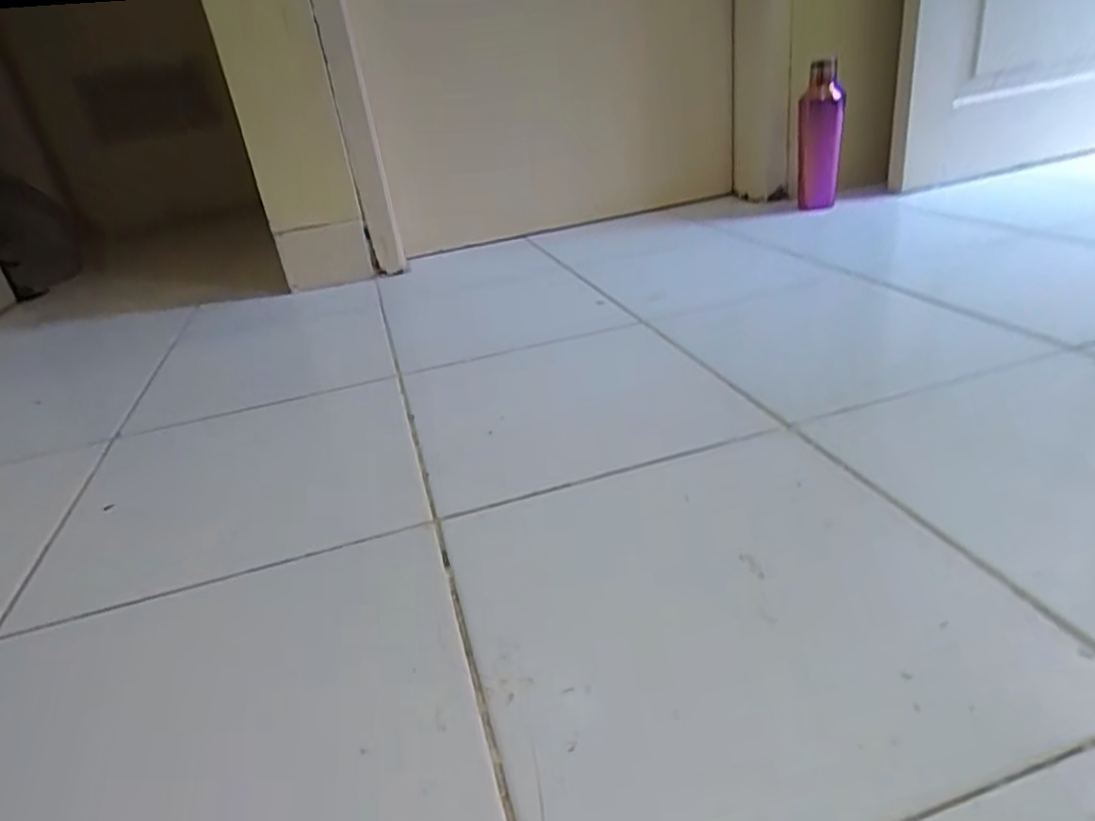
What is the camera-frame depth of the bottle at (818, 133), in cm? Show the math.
Edge pixels: (825, 58), (814, 210)
Actual span parallel to the image plane ≈ 25.9 cm
Span in the image = √((825 − 814)² + (210 − 58)²) = 152 px
Focal length ≈ 670 px
Distance from the camera = focal length × actual span ÷ span in the image = 670 × 25.9 ÷ 152 = 114.2 cm
